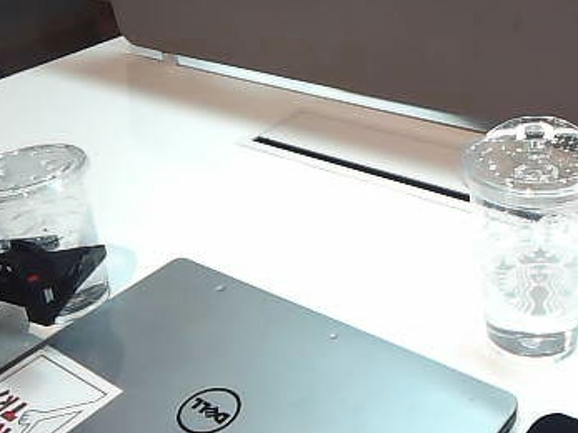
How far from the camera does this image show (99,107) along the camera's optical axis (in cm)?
106.5

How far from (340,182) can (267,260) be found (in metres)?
0.149

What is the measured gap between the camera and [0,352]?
2.000 ft

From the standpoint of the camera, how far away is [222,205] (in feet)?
2.532

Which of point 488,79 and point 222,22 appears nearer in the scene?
point 488,79

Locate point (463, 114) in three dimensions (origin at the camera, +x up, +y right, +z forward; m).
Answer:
(0.116, 0.196, 0.840)

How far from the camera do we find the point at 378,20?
85.6cm

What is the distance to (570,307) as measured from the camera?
19.22 inches

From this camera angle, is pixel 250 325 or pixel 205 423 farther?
pixel 250 325

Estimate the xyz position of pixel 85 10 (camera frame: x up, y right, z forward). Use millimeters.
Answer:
(567, -555, 2195)

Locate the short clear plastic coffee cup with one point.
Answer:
(35, 210)

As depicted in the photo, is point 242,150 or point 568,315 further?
point 242,150

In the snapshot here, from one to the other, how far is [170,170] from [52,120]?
266 mm

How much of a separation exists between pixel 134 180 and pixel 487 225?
48.5 centimetres

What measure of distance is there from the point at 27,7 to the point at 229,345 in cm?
178.5

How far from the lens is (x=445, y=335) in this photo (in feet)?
1.797

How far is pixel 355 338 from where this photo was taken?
1.732 feet

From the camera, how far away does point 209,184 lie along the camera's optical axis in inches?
32.18
